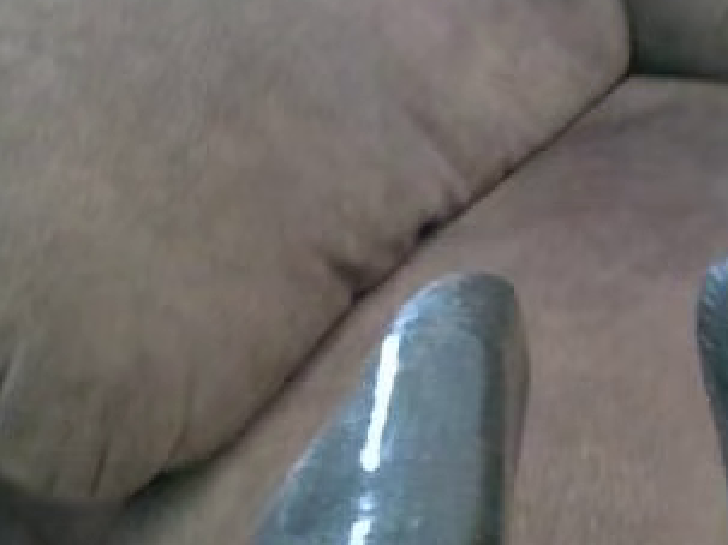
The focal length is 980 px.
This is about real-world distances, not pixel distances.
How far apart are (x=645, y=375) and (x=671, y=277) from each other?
0.214ft

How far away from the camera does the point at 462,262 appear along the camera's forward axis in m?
0.440

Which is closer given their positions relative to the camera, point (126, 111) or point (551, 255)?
point (126, 111)

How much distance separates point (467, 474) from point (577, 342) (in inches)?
13.09

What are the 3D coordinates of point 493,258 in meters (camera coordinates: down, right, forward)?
(-0.007, 0.059, 0.438)

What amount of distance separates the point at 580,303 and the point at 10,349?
0.217 meters

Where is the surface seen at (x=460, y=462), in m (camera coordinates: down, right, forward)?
(0.012, 0.006, 0.061)

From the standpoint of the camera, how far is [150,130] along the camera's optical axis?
0.357 meters

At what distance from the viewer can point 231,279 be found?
1.168ft

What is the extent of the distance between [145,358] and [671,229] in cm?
24.8

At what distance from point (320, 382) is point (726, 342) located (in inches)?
12.02

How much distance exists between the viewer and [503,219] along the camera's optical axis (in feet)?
1.544

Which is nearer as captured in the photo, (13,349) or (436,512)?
(436,512)

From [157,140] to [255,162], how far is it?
0.038 m

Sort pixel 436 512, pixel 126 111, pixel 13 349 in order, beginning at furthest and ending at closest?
1. pixel 126 111
2. pixel 13 349
3. pixel 436 512

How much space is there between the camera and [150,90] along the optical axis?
1.202 feet

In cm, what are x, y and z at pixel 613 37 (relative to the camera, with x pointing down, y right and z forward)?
(-16.0, 16.9, 64.7)

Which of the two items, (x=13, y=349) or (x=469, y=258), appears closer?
(x=13, y=349)

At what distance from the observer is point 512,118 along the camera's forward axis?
0.526m

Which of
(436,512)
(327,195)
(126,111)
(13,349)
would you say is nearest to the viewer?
(436,512)

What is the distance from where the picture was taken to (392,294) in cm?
42.6

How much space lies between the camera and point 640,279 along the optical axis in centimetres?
40.9

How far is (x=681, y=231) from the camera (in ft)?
1.442
